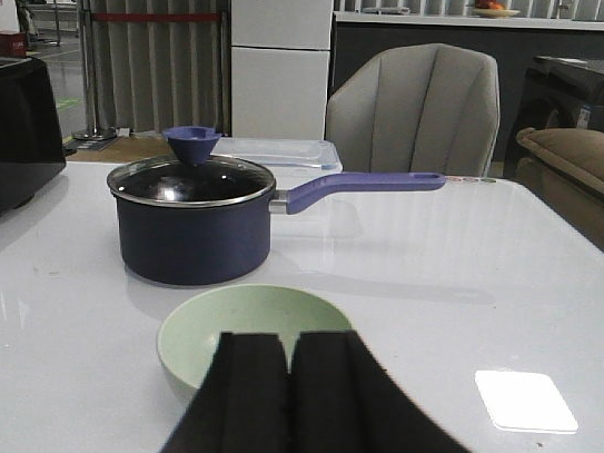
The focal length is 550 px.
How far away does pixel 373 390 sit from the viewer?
0.309ft

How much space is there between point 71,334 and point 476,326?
356 mm

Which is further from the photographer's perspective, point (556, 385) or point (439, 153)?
point (439, 153)

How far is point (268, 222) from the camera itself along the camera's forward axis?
58.4cm

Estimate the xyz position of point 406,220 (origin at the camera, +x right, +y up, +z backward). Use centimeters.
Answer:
(13.9, 0.7, -73.8)

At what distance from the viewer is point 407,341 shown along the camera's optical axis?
0.479 meters

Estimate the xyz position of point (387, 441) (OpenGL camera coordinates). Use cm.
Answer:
(1.2, -3.1, -8.1)

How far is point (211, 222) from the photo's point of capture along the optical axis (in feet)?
1.692

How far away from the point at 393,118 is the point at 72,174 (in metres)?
1.015

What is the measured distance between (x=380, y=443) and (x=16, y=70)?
746 millimetres

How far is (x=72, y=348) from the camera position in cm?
44.2

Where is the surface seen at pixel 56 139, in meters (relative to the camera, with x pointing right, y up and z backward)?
(-0.359, 0.127, -0.790)

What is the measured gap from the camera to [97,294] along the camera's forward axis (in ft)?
1.710

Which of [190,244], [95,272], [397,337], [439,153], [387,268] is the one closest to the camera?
[397,337]

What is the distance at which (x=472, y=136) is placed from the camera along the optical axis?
1479 mm

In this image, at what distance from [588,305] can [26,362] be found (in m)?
0.512

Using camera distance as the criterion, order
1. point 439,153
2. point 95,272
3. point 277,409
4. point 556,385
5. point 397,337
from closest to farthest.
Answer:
point 277,409 → point 556,385 → point 397,337 → point 95,272 → point 439,153

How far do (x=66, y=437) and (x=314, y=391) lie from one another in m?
0.321

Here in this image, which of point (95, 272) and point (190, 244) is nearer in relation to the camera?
point (190, 244)

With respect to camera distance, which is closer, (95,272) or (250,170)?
(95,272)

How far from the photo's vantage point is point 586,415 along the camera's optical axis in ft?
1.323

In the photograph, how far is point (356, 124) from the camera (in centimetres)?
160.4

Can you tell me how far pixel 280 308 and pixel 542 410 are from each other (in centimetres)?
20.3
